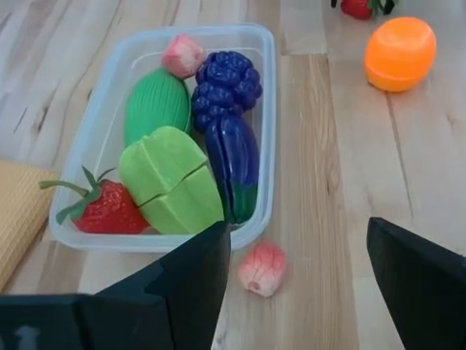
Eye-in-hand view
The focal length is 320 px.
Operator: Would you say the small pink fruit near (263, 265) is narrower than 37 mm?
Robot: yes
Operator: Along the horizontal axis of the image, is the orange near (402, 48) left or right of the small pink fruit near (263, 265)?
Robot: right
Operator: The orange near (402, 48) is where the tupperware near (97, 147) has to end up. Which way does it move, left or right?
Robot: right
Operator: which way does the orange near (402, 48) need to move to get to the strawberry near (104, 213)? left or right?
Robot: left
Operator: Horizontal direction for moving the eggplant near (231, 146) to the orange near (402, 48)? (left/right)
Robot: right
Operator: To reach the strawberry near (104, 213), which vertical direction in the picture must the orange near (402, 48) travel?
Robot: down
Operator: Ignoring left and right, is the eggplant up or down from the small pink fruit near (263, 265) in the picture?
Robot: up
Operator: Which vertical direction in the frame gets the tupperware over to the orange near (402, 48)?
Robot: up
